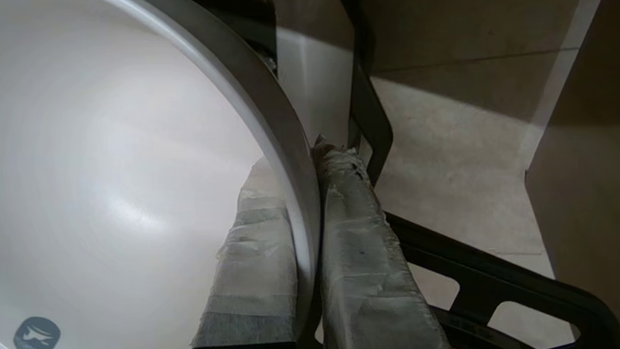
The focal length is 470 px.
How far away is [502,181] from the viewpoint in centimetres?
73.5

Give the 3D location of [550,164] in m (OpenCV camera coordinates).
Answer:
(0.289, -0.012, 0.591)

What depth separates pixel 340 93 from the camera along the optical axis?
511 mm

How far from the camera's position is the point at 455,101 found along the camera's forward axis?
682 millimetres

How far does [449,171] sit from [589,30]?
0.871ft

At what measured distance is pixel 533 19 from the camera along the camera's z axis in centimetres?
59.9

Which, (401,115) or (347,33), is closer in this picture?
(347,33)

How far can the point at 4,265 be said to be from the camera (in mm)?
174

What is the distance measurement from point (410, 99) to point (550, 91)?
17.6cm

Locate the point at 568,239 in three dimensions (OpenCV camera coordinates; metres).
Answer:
(0.259, 0.066, 0.494)

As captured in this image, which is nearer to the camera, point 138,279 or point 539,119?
point 138,279

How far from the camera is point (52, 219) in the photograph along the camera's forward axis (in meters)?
0.184

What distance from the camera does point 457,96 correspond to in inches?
26.65

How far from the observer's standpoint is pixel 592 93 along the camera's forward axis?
513mm

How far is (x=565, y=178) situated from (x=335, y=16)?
1.005ft

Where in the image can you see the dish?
[38, 162]

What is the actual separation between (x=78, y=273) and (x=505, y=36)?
0.590 meters

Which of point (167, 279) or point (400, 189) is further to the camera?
point (400, 189)
